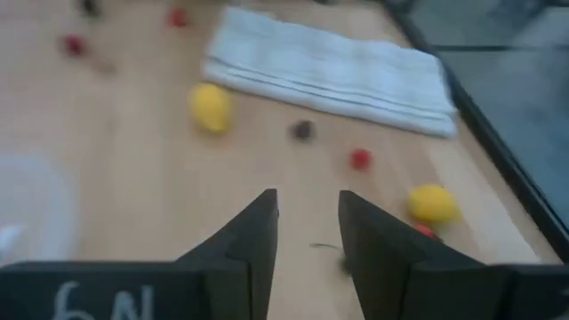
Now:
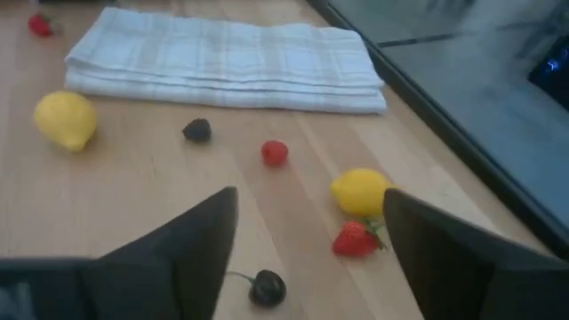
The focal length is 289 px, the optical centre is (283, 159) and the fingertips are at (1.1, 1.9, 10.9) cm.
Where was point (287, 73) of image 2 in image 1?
[375, 89]
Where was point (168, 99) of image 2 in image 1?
[280, 98]
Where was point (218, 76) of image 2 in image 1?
[318, 84]
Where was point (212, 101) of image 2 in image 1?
[314, 106]
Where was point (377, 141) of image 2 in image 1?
[442, 162]
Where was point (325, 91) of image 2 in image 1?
[405, 110]
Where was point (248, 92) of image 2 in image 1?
[343, 102]
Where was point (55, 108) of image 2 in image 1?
[209, 99]
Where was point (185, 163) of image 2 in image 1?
[293, 156]
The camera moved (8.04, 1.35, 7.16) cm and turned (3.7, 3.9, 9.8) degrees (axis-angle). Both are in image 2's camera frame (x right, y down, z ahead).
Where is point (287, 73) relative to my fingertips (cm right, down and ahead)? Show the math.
In image 1: (375, 89)
Lens distortion: small
With the camera's turn undone = (375, 89) rotated by (-3.7, -3.9, -9.8) degrees = (342, 97)
Shift in x = 342 − 287 = 55 px
Pixels from centre = 342 − 283 = 59 px
Depth = (focal length × move right − pixels from centre × move ahead) / shift = (289 × 8.04 − 59 × 7.16) / 55 = (2323.56 − 422.44) / 55 = 1901.12 / 55 = 34.6 cm
Right of the camera = (x − centre x) × depth / focal length = (287 − 283) × 34.6 / 289 = 0.5 cm
Down from the camera = (y − centre y) × depth / focal length = (73 − 159) × 34.6 / 289 = -10.3 cm
From the fingertips = (right, down, depth) − fingertips = (0.5, -10.3, 34.6) − (1.1, 1.9, 10.9) = (-0.6, -12.2, 23.7) cm
Between the fingers? no
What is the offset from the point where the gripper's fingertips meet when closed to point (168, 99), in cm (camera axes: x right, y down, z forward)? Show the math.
In image 1: (280, 98)
Lens distortion: small
With the camera's turn undone = (280, 98) rotated by (-3.7, -3.9, -9.8) degrees = (252, 120)
Shift in x = 252 − 168 = 84 px
Pixels from centre = 252 − 283 = -31 px
Depth = (focal length × move right − pixels from centre × move ahead) / shift = (289 × 8.04 − (-31) × 7.16) / 84 = (2323.56 − (-221.96)) / 84 = 2545.52 / 84 = 30.3 cm
Right of the camera ≈ -12.1 cm
Down from the camera ≈ -6.4 cm
From the fingertips = (right, down, depth) − fingertips = (-12.1, -6.4, 30.3) − (1.1, 1.9, 10.9) = (-13.2, -8.3, 19.4) cm
Between the fingers? no
